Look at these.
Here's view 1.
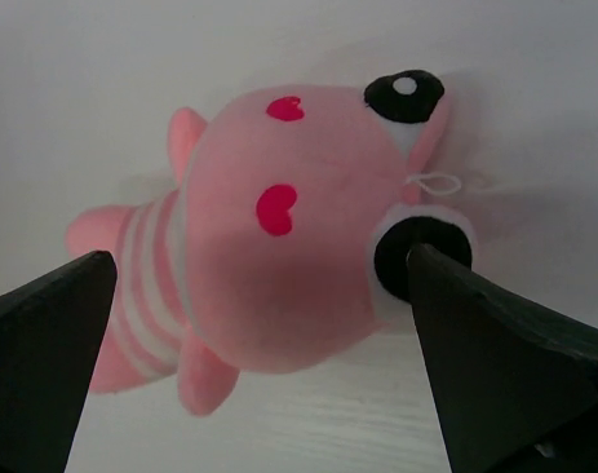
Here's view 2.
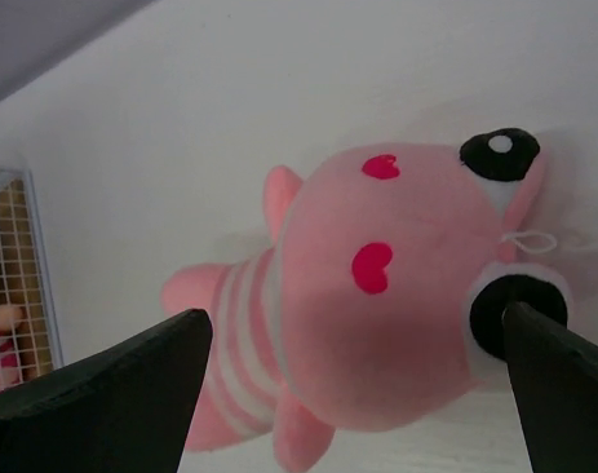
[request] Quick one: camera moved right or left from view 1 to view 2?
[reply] Left.
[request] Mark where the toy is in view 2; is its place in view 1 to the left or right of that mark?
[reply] Left.
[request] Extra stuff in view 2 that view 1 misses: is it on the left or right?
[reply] Left.
